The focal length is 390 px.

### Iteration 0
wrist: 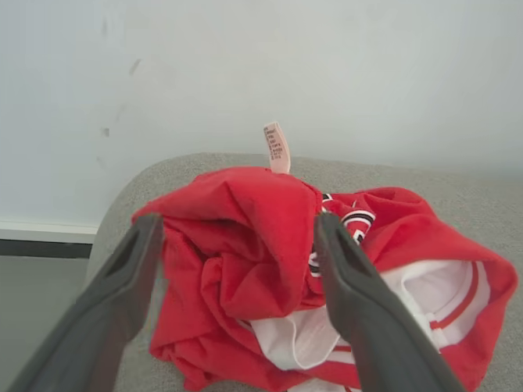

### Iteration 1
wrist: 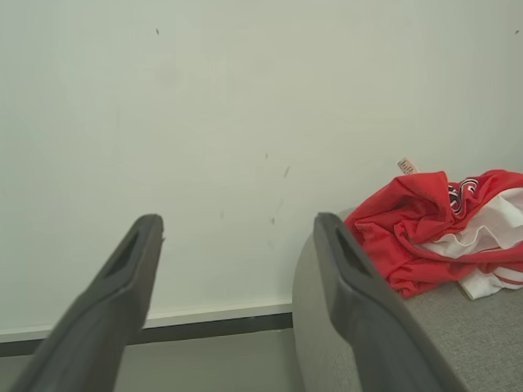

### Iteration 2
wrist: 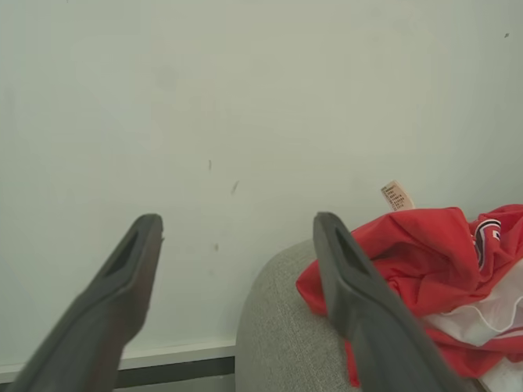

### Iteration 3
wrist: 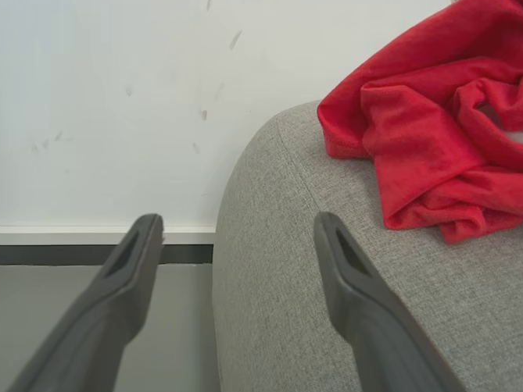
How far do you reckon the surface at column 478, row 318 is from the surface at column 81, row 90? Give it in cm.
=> 44.1 centimetres
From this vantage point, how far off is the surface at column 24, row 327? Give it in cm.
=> 46.0 centimetres
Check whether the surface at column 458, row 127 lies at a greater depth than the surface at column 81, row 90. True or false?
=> False
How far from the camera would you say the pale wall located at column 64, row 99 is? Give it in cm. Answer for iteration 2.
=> 44.8 centimetres
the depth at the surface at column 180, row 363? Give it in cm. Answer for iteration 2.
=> 60.7 centimetres
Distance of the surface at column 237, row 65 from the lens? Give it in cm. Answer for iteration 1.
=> 59.3 centimetres
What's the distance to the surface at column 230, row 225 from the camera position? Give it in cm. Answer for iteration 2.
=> 54.4 centimetres
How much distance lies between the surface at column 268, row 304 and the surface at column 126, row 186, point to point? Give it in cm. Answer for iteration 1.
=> 35.7 centimetres
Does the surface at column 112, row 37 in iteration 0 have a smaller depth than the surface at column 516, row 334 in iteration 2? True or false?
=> False
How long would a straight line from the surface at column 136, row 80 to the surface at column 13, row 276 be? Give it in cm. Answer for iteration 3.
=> 33.5 centimetres
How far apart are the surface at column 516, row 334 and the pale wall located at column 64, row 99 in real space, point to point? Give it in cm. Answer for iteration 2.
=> 48.9 centimetres
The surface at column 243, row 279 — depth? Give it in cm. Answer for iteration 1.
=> 73.5 centimetres
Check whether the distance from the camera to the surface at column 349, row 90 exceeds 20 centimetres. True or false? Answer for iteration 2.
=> True
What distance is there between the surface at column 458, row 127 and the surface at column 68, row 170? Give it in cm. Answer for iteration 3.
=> 45.2 centimetres
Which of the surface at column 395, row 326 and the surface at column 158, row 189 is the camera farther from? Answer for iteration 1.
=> The surface at column 158, row 189
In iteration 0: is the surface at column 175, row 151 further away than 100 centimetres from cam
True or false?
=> False
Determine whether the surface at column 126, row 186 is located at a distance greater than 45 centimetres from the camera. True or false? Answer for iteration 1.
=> True
